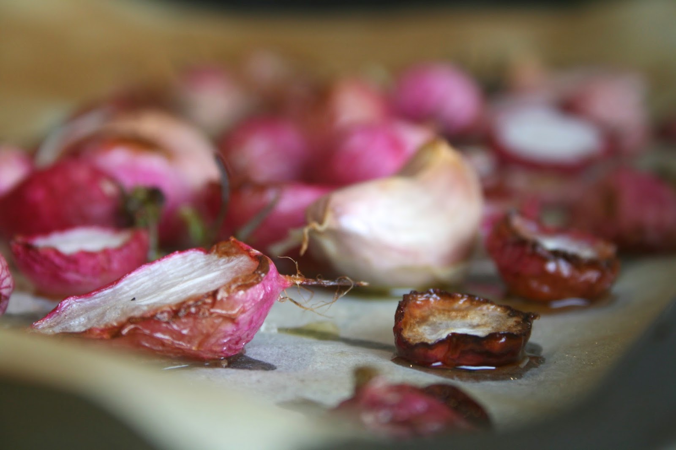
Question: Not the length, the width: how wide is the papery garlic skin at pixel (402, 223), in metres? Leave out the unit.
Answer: 0.018

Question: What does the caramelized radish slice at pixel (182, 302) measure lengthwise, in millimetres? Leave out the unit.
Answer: 41

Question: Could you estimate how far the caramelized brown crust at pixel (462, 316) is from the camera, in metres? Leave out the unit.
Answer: 0.129

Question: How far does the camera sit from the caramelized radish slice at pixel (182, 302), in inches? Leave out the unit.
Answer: 4.7

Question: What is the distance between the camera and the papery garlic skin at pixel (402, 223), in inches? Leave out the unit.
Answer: 5.9

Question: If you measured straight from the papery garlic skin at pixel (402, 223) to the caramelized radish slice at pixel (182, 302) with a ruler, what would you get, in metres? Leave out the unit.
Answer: 0.044

